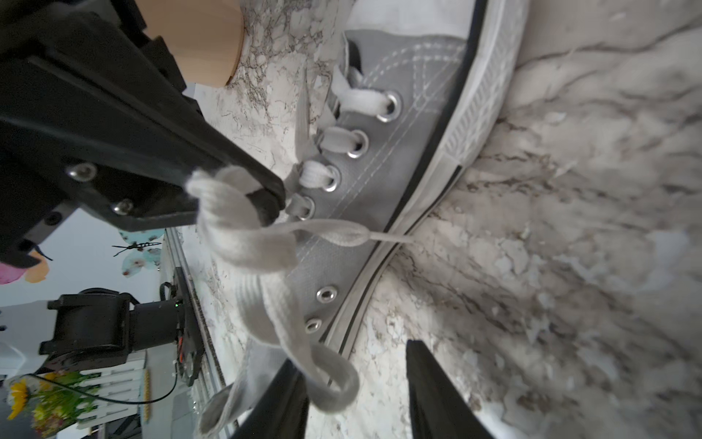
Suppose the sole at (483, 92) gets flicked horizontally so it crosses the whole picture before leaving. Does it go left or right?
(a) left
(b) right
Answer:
a
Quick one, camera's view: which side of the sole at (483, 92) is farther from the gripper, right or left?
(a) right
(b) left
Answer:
a
